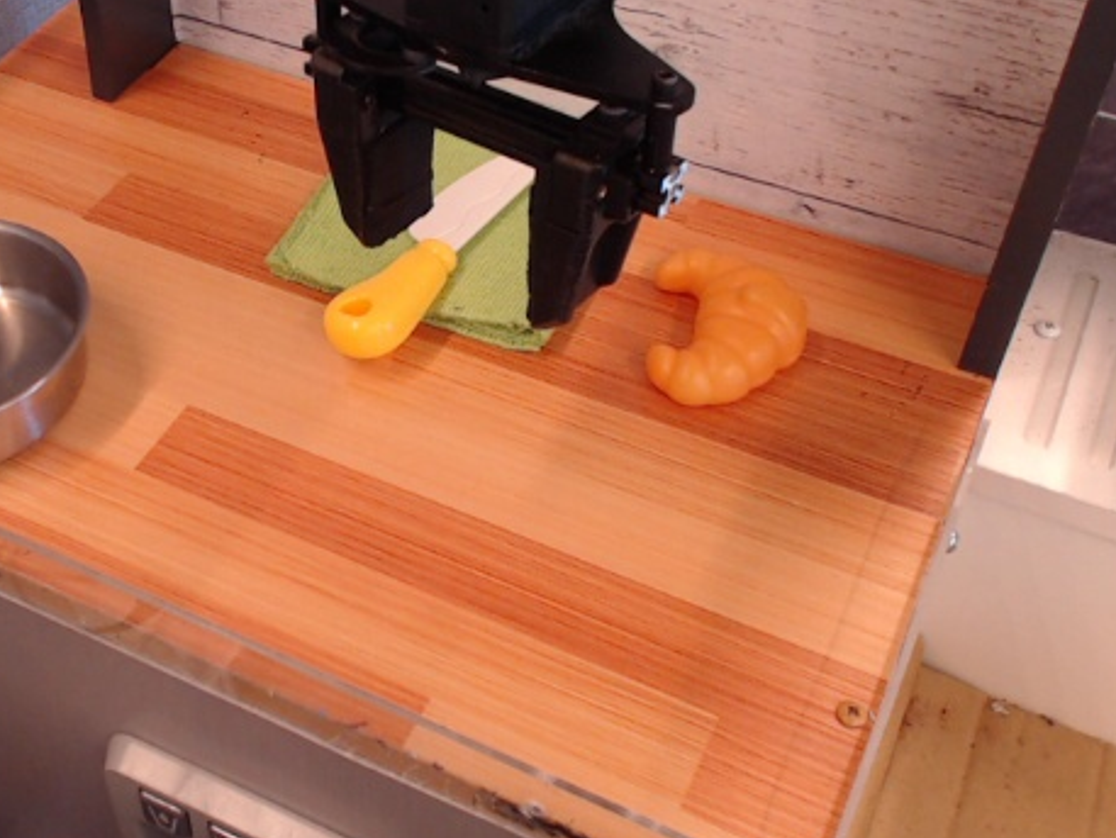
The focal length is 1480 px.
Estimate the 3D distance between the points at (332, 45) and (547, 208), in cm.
6.8
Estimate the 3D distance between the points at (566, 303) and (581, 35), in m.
0.060
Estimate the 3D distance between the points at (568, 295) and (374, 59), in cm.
7.3
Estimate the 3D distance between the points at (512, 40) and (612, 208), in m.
0.042
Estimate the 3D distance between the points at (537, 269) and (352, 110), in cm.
5.8
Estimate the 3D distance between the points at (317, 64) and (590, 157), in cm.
7.4
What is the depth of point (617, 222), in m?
0.343
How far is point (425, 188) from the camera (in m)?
0.382
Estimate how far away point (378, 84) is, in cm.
34.7
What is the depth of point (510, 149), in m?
0.332
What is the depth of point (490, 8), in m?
0.305
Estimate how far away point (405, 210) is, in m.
0.379
